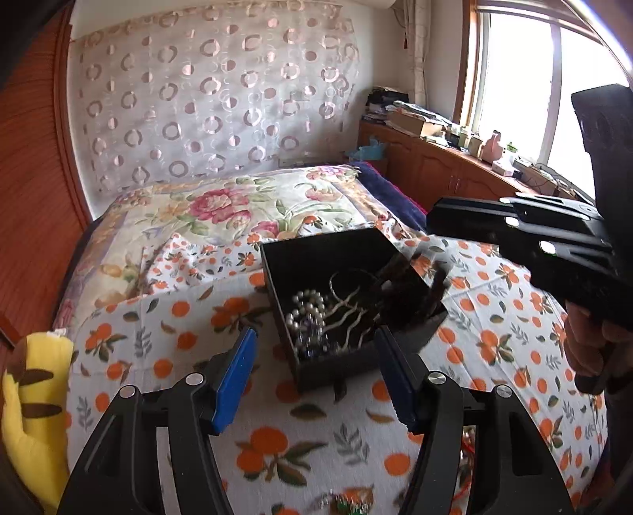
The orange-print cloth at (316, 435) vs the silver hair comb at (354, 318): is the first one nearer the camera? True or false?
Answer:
true
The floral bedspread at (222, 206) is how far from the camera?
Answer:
931 mm
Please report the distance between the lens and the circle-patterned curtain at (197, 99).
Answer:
1293 mm
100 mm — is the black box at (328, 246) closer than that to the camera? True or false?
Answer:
false
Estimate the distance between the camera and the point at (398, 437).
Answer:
148 mm
